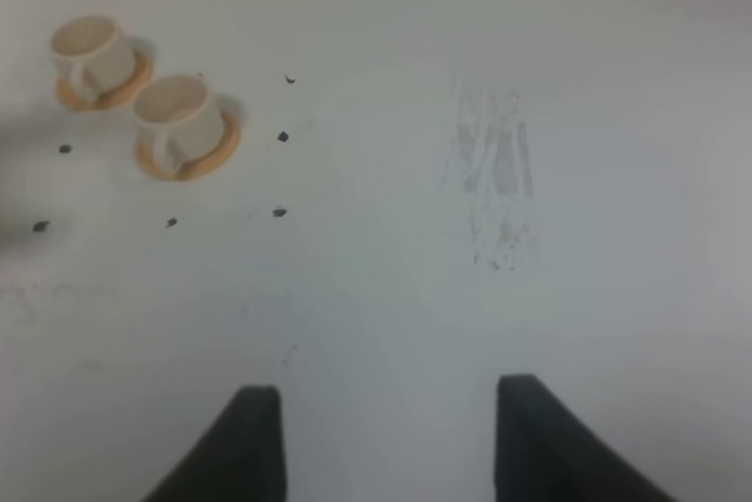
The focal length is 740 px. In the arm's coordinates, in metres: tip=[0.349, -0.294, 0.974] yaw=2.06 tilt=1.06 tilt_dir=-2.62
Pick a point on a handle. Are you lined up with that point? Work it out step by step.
Handle: pixel (166, 156)
Going straight down, the gripper lands: below the picture
Gap right in the picture ≈ -0.141 m
Gap up in the picture ≈ 0.295 m
Picture right, in the arm's axes = (cos(yaw), sin(yaw)) = (cos(2.06), sin(2.06)) = (-0.470, 0.883)
Picture up, in the arm's axes = (-sin(yaw), cos(yaw)) = (-0.883, -0.470)
Move = gap right × picture right + gap up × picture up = -0.141 × (-0.470, 0.883) + 0.295 × (-0.883, -0.470) = (-0.194, -0.263) m
Goal = tip + move = (0.349, -0.294) + (-0.194, -0.263) = (0.155, -0.557) m
Length of the move = √((-0.194)² + (-0.263)²) = 0.327 m
Lined up (within 0.02 m)? 0.327 ≥ 0.02, so no
